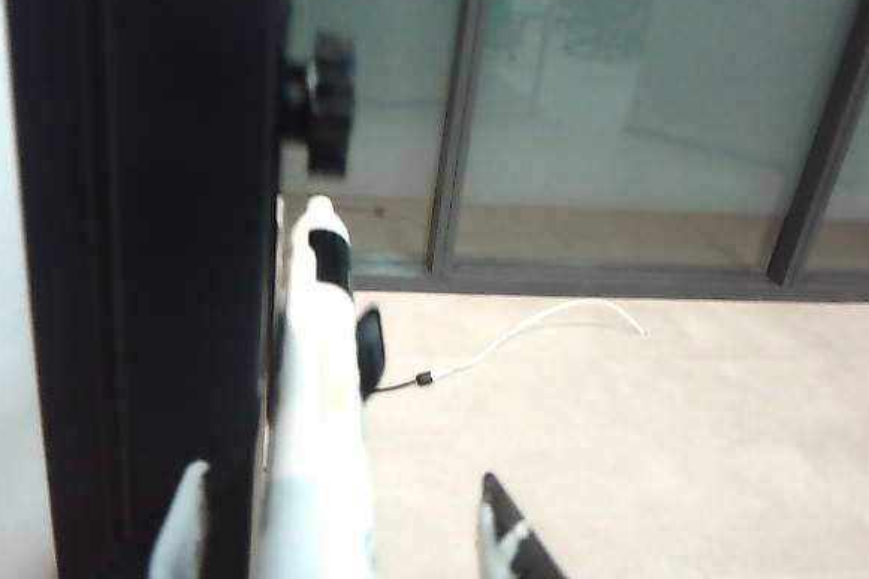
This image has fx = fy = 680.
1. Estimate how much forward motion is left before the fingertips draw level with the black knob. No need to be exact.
23 mm
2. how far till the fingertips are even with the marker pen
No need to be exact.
7 mm
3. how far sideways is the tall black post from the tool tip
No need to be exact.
24 mm to the left
